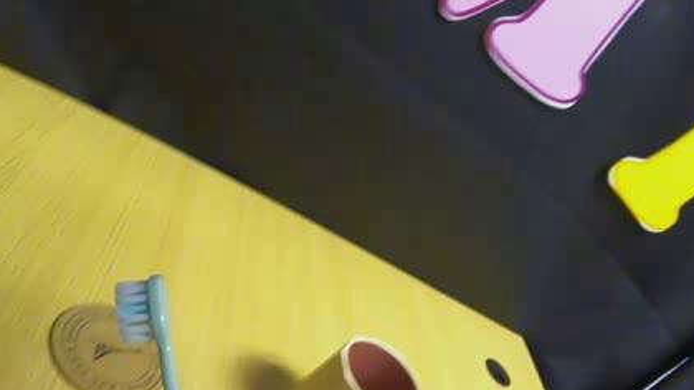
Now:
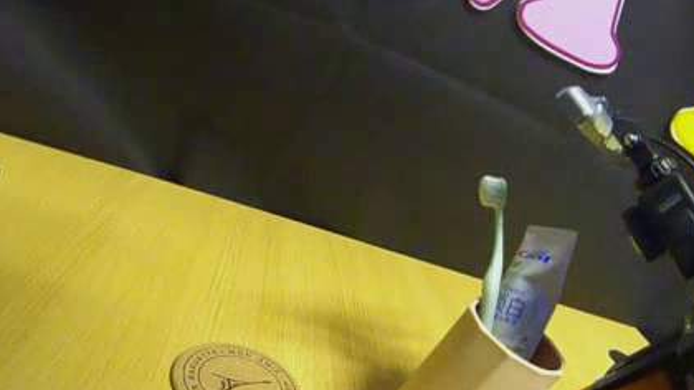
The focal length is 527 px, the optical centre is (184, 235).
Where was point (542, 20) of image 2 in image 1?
[511, 43]
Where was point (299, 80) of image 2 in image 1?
[243, 44]
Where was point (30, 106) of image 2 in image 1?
out of view
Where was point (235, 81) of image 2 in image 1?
[179, 33]
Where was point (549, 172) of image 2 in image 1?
[475, 185]
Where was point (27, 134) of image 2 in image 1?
out of view
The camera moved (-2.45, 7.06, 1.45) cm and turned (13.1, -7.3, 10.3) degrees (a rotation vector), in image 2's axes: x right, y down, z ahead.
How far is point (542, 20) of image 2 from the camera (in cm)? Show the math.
Same point in image 1: (511, 43)
Lens distortion: too large to triangulate
Depth by eye ≈ 42.5 cm
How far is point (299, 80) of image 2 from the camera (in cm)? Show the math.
Same point in image 1: (243, 44)
Lens distortion: too large to triangulate
Depth by eye ≈ 54.2 cm
